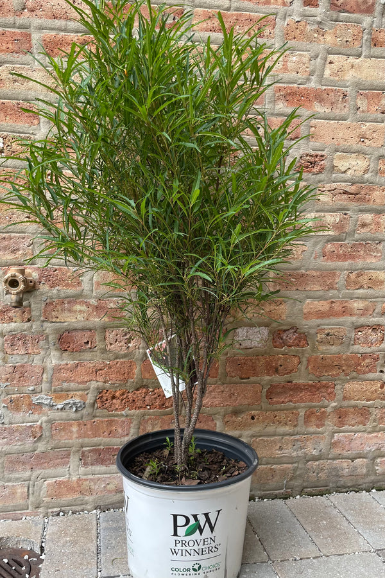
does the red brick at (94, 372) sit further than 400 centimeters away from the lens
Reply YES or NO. NO.
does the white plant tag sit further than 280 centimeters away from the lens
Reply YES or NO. NO.
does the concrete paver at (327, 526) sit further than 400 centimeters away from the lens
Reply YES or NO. NO.
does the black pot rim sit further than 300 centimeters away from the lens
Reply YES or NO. NO.
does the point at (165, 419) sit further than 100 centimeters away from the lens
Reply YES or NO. YES.
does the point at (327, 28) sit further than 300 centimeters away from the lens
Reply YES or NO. NO.
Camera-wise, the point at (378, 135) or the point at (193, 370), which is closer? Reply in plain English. Out of the point at (378, 135) and the point at (193, 370), closest to the camera is the point at (193, 370).
